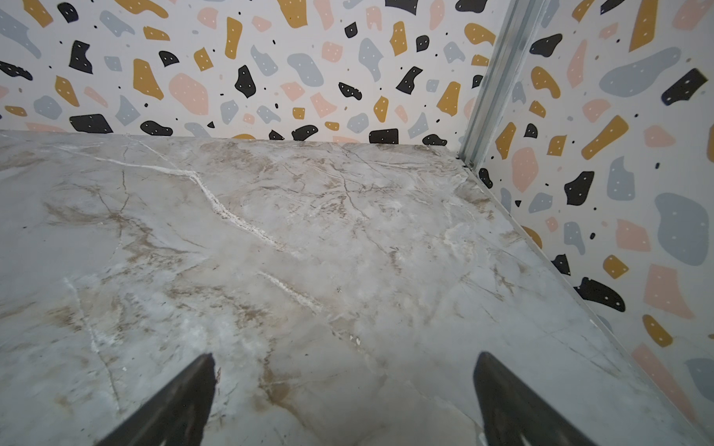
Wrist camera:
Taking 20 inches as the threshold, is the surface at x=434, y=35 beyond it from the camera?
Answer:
No.
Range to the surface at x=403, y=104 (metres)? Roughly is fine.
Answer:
Looks like 0.46 metres.
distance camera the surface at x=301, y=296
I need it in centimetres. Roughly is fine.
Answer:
It's 23 centimetres away.
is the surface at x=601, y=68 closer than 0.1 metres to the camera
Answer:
No.
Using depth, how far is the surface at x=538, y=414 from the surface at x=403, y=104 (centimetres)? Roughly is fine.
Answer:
It's about 46 centimetres.
